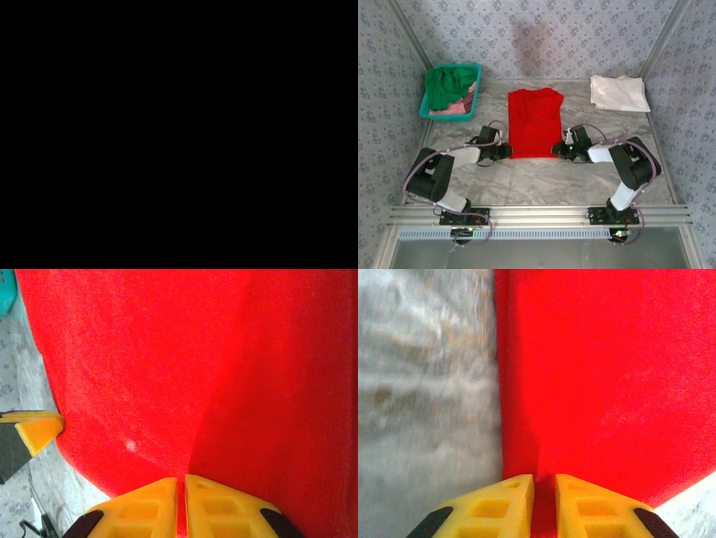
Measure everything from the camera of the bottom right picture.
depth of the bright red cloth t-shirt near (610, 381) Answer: 0.110 m
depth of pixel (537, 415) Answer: 0.092 m
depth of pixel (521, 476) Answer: 0.086 m
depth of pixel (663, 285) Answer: 0.121 m
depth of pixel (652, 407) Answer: 0.128 m
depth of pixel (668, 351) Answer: 0.130 m
